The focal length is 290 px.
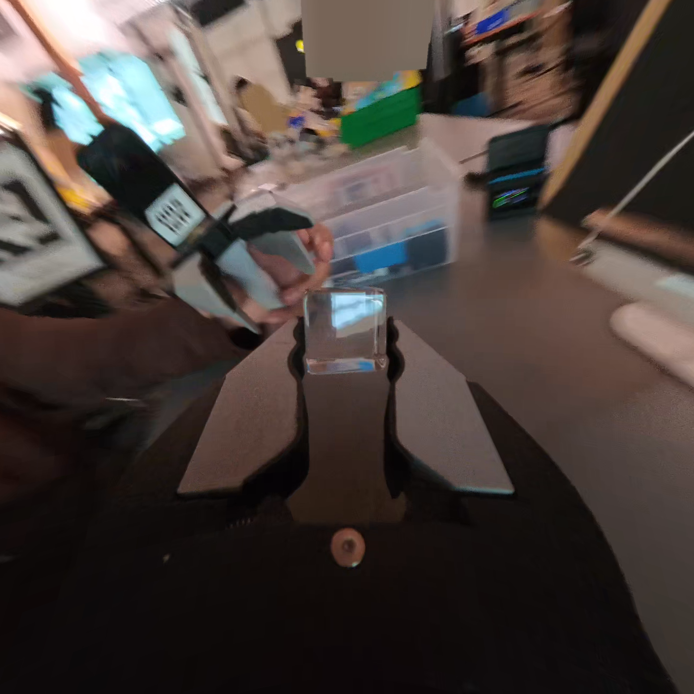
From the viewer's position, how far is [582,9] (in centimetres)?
166.0

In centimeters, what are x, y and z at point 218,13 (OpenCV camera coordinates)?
(-51.4, -133.8, 116.8)

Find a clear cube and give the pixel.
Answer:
(344, 330)

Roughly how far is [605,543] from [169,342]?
0.389 metres

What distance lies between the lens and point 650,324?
0.227m

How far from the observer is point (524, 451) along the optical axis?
7.1cm

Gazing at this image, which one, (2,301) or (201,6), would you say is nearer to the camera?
(2,301)

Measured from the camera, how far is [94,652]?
3.9cm

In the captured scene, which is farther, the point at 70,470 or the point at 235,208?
the point at 70,470

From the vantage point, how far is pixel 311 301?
0.410 feet

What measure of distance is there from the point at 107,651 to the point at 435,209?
14.39 inches

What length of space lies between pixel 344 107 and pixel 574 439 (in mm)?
1223

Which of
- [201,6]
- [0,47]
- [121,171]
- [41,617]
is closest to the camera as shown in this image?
[121,171]

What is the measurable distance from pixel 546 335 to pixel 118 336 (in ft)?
1.537

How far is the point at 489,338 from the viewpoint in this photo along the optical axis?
0.271 meters

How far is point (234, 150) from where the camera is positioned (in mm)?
3383

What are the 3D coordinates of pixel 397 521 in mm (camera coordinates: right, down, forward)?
(33, 113, 189)

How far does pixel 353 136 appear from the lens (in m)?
1.044
